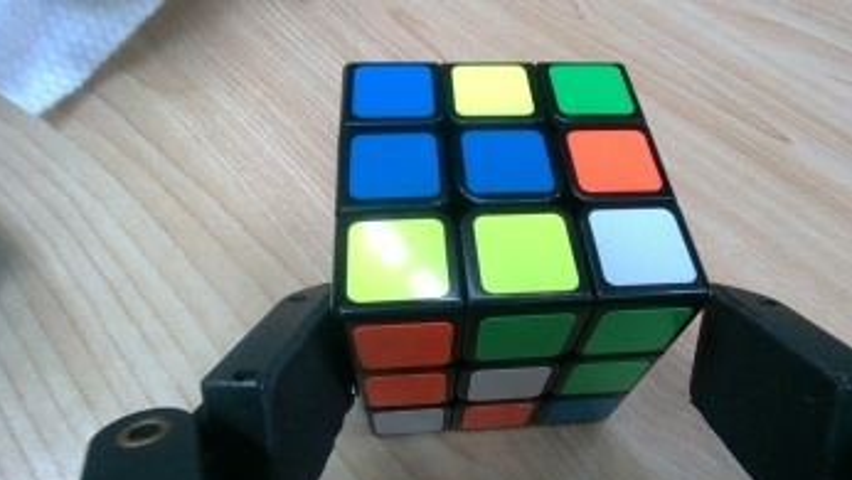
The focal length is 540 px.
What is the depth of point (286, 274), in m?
0.14
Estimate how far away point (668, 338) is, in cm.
7.7
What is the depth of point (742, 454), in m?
0.08
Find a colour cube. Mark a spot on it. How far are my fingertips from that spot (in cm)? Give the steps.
Where the fingertips would meet: pixel (511, 326), depth ≈ 11.2 cm
Colour cube: pixel (523, 289), depth ≈ 6.7 cm
Forward = object depth - fingertip depth = 6.7 - 11.2 = -4.5 cm
Right of the fingertips ≈ -0.2 cm
Down from the fingertips ≈ -0.7 cm
Total distance = sqrt(forward^2 + right^2 + down^2) = sqrt((-4.5)^2 + (-0.2)^2 + (-0.7)^2) = 4.6 cm
